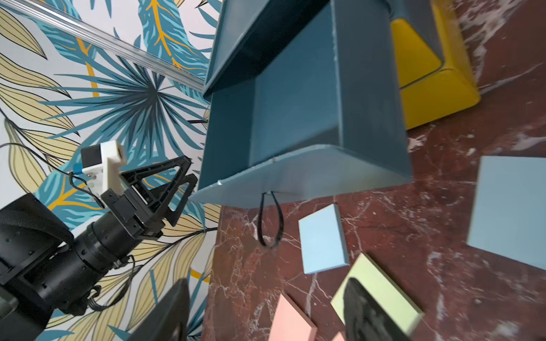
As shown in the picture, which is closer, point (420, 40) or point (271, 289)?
point (420, 40)

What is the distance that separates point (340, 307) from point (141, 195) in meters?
0.276

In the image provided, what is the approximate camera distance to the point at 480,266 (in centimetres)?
21.9

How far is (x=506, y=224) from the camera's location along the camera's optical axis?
20.3 centimetres

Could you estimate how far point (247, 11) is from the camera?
0.199 metres

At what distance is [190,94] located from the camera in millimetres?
829

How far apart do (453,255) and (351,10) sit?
9.04 inches

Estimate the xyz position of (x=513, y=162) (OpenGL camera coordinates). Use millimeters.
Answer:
(203, 7, -206)

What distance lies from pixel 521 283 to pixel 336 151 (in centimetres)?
21.4

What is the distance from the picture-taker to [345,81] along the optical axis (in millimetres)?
109

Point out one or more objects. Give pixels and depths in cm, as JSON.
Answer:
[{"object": "blue sticky note", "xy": [539, 217], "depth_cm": 19.0}]

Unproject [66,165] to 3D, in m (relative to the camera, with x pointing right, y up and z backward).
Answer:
(-0.528, 0.015, -0.583)

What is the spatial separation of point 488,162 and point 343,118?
20.2 centimetres

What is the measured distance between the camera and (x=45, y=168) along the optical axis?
1.833ft

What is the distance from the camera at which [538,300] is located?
189 millimetres

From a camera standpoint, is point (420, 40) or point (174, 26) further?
point (174, 26)

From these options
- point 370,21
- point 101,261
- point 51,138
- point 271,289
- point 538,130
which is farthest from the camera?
point 51,138

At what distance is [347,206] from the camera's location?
13.70 inches
